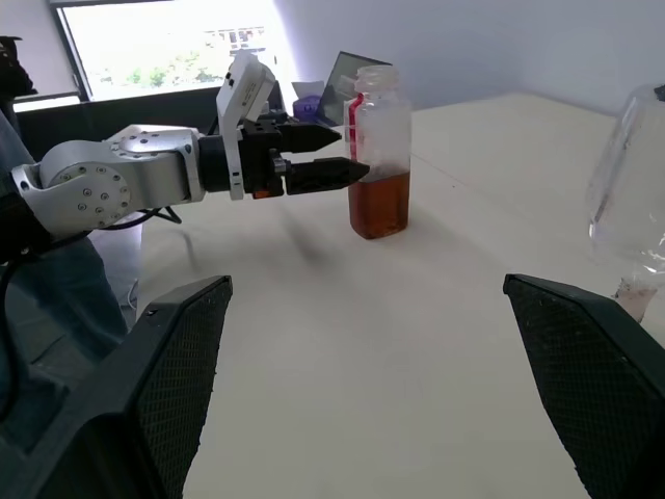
Let me know the depth of the bottle @ (379, 156). Measure in inches. Just the number. Answer: 14.6
Let me know the depth of the surface at (602, 390). Measure in inches. Just the number. Answer: 2.6
Let me know the depth of the surface at (313, 283). Measure in inches. Just the number. Answer: 14.0
Let me know the depth of the surface at (160, 233). Measure in inches. Just the number. Answer: 18.2
Let me know the depth of the surface at (224, 265). Measure in inches. Just the number. Answer: 15.5
Let me know the depth of the surface at (399, 391). Measure in inches. Just the number. Answer: 10.0
From where this photo was taken, how far away is the surface at (61, 199) (inches)? Just the number. Answer: 11.8
